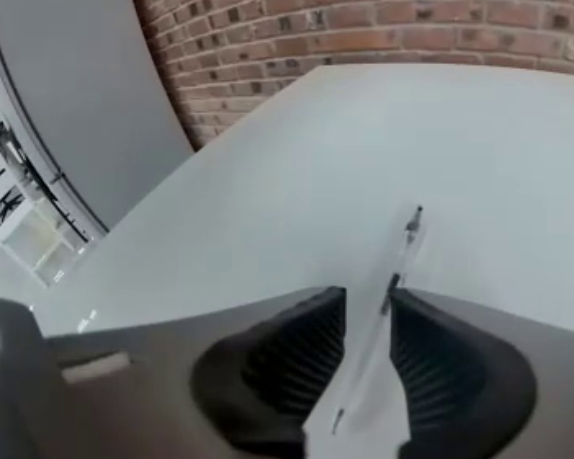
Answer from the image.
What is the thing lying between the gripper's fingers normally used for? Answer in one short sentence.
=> It is used for writing or drawing on paper.
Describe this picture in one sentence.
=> A gripper with two black ridged fingers is held over a clear pen lying on a white table, with a brick wall behind it.
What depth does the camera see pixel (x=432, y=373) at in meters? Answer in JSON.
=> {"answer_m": 0.073}
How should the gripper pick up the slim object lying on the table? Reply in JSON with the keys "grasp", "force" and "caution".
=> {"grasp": "close the fingers across the middle of the barrel, from its two long sides", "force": "light but firm", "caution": "it is thin and round, so it may roll or slip if pinched off-centre"}
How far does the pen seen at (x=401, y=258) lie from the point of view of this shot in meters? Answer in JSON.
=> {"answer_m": 0.167}
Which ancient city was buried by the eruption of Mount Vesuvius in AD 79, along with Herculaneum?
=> Pompeii
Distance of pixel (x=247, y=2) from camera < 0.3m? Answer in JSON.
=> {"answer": false}
